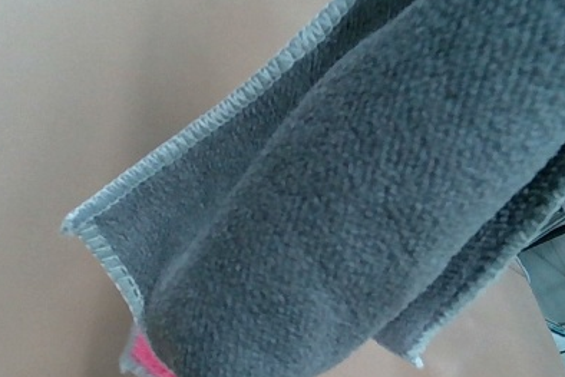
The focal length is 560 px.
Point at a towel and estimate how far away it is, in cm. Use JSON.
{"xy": [334, 208], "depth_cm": 12.3}
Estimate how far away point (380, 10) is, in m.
0.136
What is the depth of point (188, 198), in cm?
15.7
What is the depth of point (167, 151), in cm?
15.2
